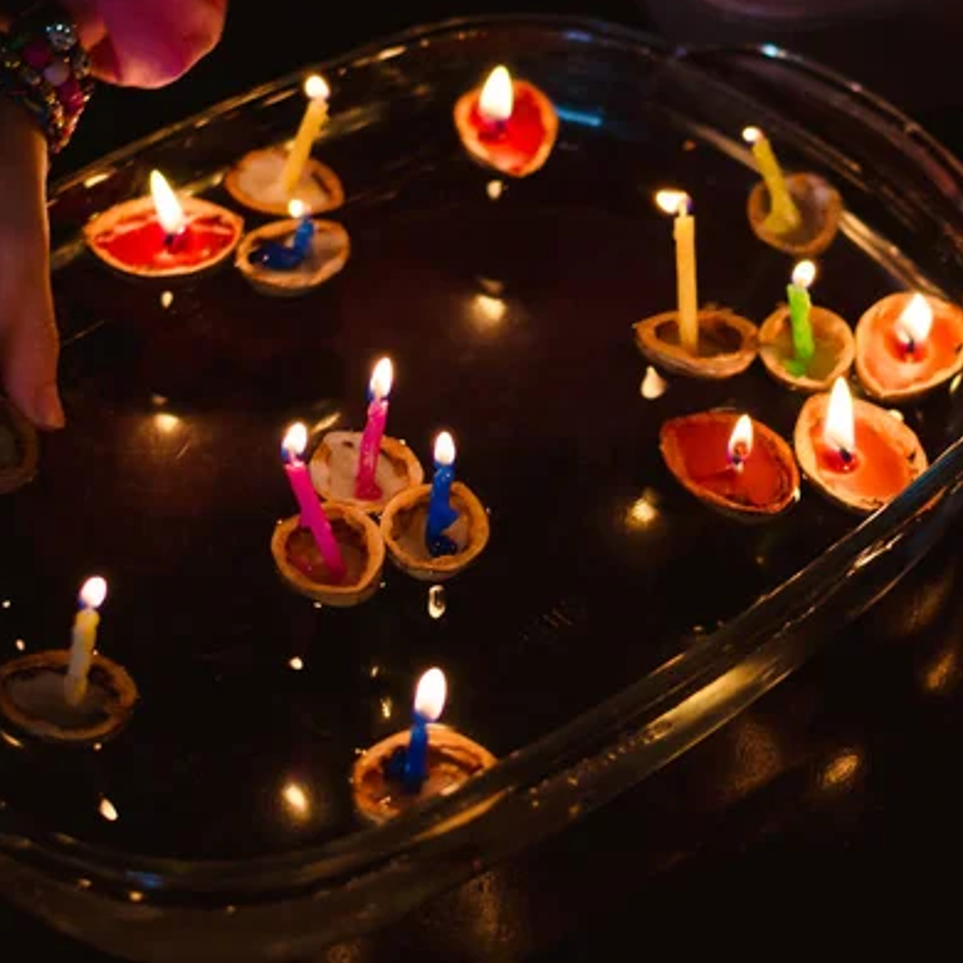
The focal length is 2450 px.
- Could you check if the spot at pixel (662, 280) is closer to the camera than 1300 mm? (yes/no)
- yes
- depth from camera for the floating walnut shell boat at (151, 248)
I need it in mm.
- 662 mm
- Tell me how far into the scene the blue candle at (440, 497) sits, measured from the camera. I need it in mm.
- 599 mm
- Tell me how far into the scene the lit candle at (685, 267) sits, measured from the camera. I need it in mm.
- 649 mm
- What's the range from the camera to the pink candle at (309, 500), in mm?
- 586 mm
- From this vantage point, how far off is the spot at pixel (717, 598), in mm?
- 605 mm
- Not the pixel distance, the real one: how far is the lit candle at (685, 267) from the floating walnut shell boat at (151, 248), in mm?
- 144 mm
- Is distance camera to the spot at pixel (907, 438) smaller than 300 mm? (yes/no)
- no
